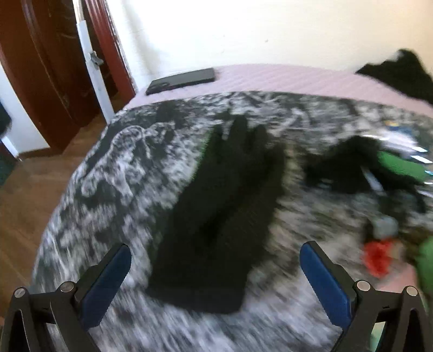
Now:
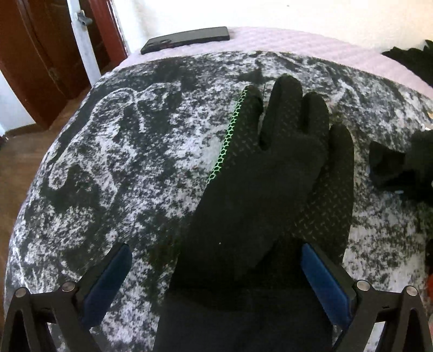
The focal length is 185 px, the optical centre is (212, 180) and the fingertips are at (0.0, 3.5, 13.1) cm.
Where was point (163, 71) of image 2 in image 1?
[162, 112]
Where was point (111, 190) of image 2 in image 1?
[128, 195]
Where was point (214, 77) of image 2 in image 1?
[197, 118]
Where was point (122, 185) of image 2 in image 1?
[136, 191]
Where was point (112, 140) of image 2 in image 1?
[129, 163]
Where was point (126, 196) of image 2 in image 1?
[138, 198]
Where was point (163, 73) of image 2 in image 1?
[162, 114]
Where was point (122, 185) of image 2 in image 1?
[135, 191]
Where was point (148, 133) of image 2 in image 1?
[152, 159]
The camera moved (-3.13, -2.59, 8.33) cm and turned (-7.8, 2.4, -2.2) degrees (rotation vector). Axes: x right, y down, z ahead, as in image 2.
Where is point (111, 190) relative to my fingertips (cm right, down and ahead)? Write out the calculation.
Same point in image 1: (128, 195)
Lens distortion: noticeable, but triangulation still works here
Corrected for the turn = (128, 195) rotated by (7.8, -2.4, 2.2) degrees = (118, 166)
Parallax in y = 166 - 190 = -24 px
Pixels from centre = 166 - 180 = -14 px
Depth = (focal length * move down - pixels from centre * move ahead) / parallax = (185 * (-2.59) - (-14) * 8.33) / (-24) = (-479.15 - (-116.62)) / (-24) = -362.53 / (-24) = 15.1 cm
Right of the camera ~ -9.3 cm
Down from the camera ~ 0.9 cm
From the fingertips = (right, down, depth) - fingertips = (-9.3, 0.9, 15.1) - (0.0, 3.5, 13.1) = (-9.3, -2.6, 2.0) cm
Between the fingers? no
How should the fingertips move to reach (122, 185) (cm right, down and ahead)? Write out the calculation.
Same point in image 1: (136, 191)
Lens distortion: small
Corrected for the turn = (136, 191) rotated by (7.8, -2.4, 2.2) degrees = (127, 163)
Parallax in y = 163 - 185 = -22 px
Pixels from centre = 163 - 180 = -17 px
Depth = (focal length * move down - pixels from centre * move ahead) / parallax = (185 * (-2.59) - (-17) * 8.33) / (-22) = (-479.15 - (-141.61)) / (-22) = -337.54 / (-22) = 15.3 cm
Right of the camera ~ -8.1 cm
Down from the camera ~ 0.4 cm
From the fingertips = (right, down, depth) - fingertips = (-8.1, 0.4, 15.3) - (0.0, 3.5, 13.1) = (-8.1, -3.1, 2.2) cm
Between the fingers? no
